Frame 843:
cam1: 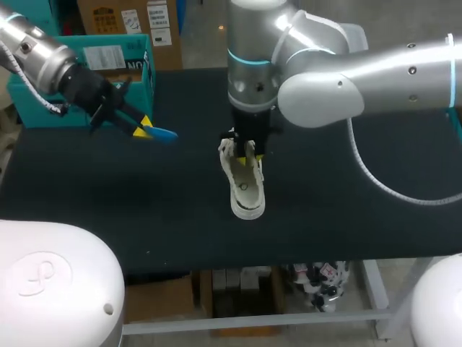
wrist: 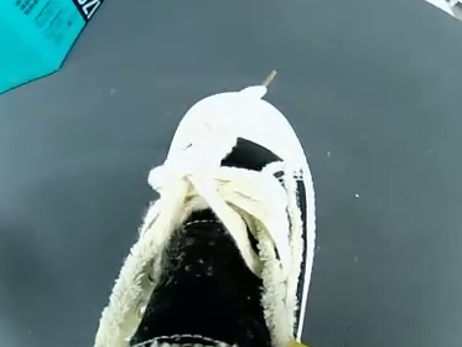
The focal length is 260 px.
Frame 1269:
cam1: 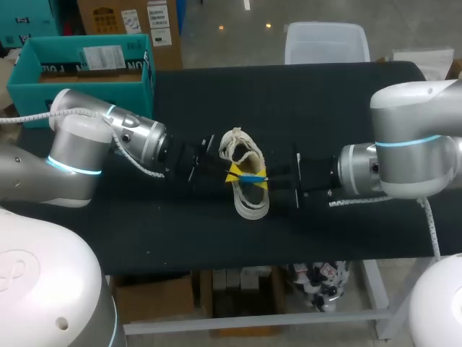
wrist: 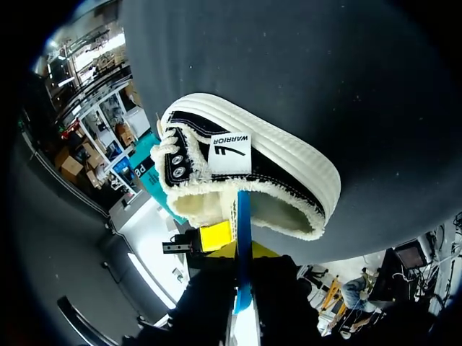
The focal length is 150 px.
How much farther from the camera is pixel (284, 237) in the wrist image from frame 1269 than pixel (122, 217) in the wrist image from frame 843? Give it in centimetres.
8.6 centimeters.
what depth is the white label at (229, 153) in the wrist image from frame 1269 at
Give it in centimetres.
11.2 centimeters.
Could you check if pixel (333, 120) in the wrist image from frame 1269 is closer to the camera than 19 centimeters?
Yep.
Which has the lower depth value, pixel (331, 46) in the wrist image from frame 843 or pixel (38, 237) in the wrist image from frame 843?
Pixel (38, 237) in the wrist image from frame 843.
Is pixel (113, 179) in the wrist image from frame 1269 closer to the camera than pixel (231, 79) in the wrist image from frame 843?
Nope.
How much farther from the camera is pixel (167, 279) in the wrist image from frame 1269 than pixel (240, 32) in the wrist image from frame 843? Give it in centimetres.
215.6 centimeters.
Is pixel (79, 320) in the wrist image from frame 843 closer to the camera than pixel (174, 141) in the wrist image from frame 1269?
Nope.
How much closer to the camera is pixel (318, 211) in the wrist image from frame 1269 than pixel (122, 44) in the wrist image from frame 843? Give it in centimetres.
16.2 centimeters.
